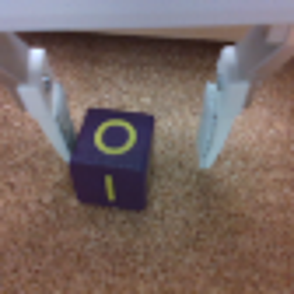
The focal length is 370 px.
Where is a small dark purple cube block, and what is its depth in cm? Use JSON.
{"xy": [110, 162], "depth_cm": 16.2}
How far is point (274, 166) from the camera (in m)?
0.205
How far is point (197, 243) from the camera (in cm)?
17.4
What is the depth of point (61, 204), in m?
0.186
